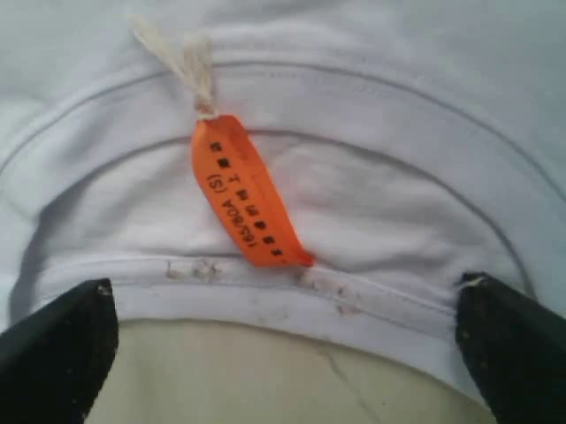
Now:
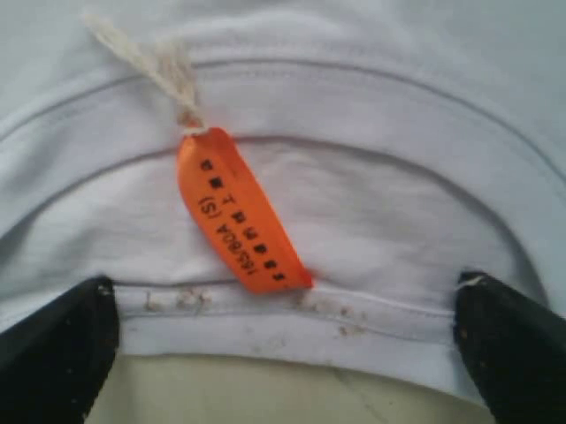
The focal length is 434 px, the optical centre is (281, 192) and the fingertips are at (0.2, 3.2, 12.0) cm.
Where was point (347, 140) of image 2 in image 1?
[349, 138]
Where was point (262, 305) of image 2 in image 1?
[266, 279]
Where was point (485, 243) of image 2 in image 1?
[482, 247]
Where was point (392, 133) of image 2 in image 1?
[391, 136]
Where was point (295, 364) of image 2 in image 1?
[296, 336]
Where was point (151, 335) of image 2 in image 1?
[171, 300]
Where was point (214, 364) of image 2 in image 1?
[223, 330]
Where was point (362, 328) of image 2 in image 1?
[357, 308]
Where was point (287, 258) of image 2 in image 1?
[287, 237]
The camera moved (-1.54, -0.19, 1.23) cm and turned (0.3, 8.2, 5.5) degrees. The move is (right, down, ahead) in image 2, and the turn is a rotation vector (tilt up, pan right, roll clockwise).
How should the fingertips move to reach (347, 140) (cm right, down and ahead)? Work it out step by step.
Same point in image 1: (349, 138)
Lens distortion: small
Without the rotation = (349, 138) rotated by (-0.3, -8.2, -5.5) degrees = (281, 138)
Parallax in x = 281 - 347 = -66 px
Pixels from centre = 281 - 281 = 0 px
Depth = (focal length * move right - pixels from centre * move ahead) / parallax = (434 * (-1.54) - 0 * 1.23) / (-66) = (-668.36 - 0) / (-66) = -668.36 / (-66) = 10.1 cm
Right of the camera = (x - centre x) * depth / focal length = (347 - 281) * 10.1 / 434 = 1.5 cm
Down from the camera = (y - centre y) * depth / focal length = (140 - 192) * 10.1 / 434 = -1.2 cm
Offset = (right, down, depth) - fingertips = (1.5, -1.2, 10.1) - (0.2, 3.2, 12.0) = (1.3, -4.4, -1.9) cm
Between the fingers? no
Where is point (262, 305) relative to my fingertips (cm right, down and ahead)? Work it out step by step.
Same point in image 1: (266, 279)
Lens distortion: small
Without the rotation = (266, 279) rotated by (-0.3, -8.2, -5.5) degrees = (212, 287)
Parallax in x = 212 - 262 = -50 px
Pixels from centre = 212 - 281 = -69 px
Depth = (focal length * move right - pixels from centre * move ahead) / parallax = (434 * (-1.54) - (-69) * 1.23) / (-50) = (-668.36 - (-84.87)) / (-50) = -583.49 / (-50) = 11.7 cm
Right of the camera = (x - centre x) * depth / focal length = (262 - 281) * 11.7 / 434 = -0.5 cm
Down from the camera = (y - centre y) * depth / focal length = (305 - 192) * 11.7 / 434 = 3.0 cm
Offset = (right, down, depth) - fingertips = (-0.5, 3.0, 11.7) - (0.2, 3.2, 12.0) = (-0.7, -0.2, -0.3) cm
Between the fingers? yes
